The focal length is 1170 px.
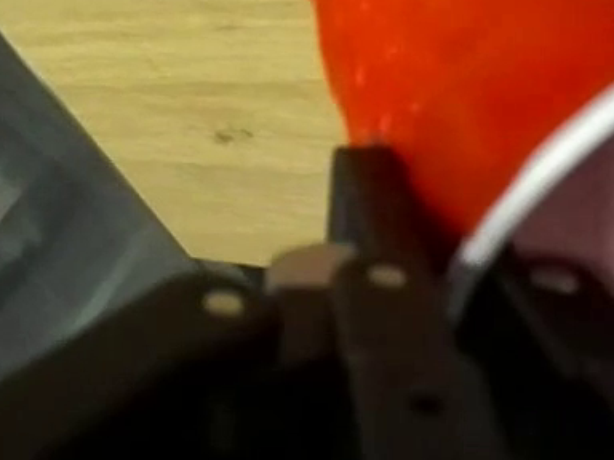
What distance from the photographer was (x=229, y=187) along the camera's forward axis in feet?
2.026

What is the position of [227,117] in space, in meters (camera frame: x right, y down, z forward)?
(-0.038, -0.054, 0.561)

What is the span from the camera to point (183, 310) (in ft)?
0.389

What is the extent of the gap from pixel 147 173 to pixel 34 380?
54.5 cm

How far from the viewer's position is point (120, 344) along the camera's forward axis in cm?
11.3

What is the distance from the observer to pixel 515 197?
0.131 metres

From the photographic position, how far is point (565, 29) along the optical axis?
0.136 m

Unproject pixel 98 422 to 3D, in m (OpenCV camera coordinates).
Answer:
(-0.018, 0.017, 0.102)

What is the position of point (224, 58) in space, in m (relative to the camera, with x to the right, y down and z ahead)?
(-0.037, -0.077, 0.520)

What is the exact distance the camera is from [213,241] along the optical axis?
2.244ft

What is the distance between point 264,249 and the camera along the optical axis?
661 mm

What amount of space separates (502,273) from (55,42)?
18.58 inches

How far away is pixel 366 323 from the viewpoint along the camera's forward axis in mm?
119

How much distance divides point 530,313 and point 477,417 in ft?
0.099

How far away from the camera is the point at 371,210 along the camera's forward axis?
14.9cm
